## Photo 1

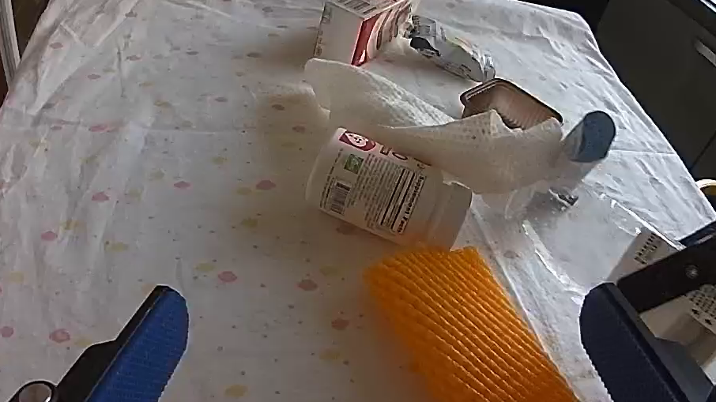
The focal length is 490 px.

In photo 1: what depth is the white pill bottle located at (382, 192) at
approximately 0.249m
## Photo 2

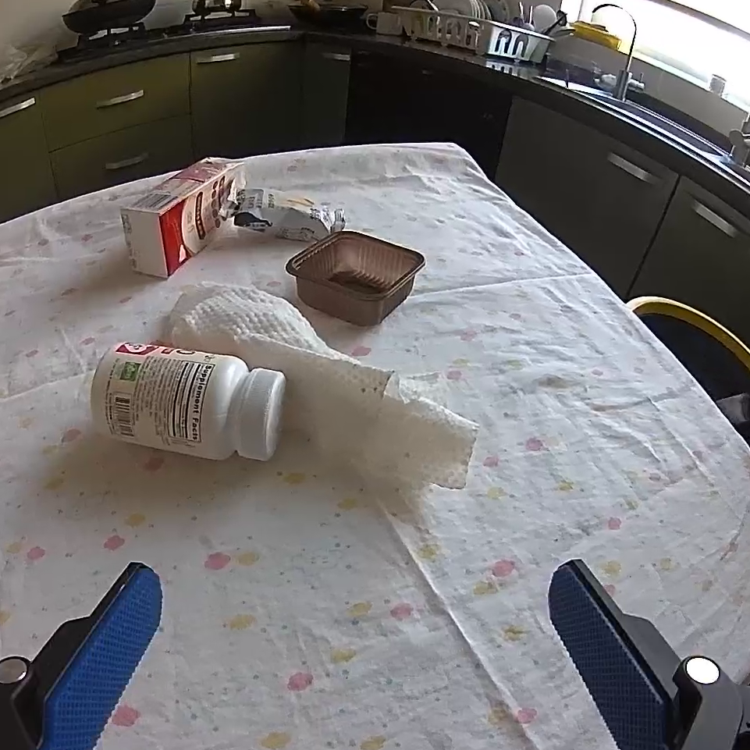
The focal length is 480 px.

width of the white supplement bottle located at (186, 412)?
approximately 0.045m
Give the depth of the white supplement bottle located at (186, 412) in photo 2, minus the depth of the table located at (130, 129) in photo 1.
-0.094m
